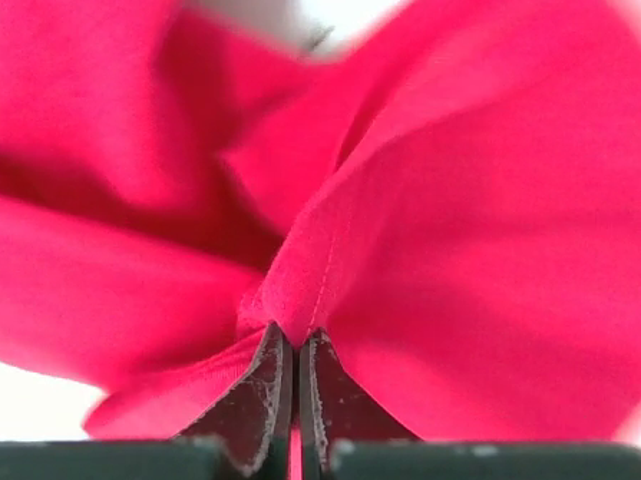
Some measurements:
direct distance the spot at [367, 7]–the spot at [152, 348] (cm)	13.6
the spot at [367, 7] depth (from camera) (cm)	19.3
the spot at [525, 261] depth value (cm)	19.4
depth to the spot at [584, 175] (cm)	19.1
